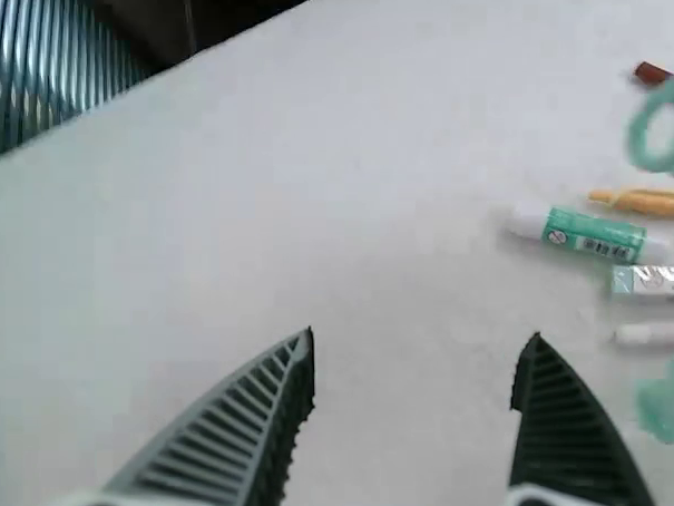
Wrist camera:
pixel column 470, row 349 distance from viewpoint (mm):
292
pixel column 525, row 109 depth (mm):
341
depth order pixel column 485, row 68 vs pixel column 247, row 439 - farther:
pixel column 485, row 68
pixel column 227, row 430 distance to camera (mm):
95
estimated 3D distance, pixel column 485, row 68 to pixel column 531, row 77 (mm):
35
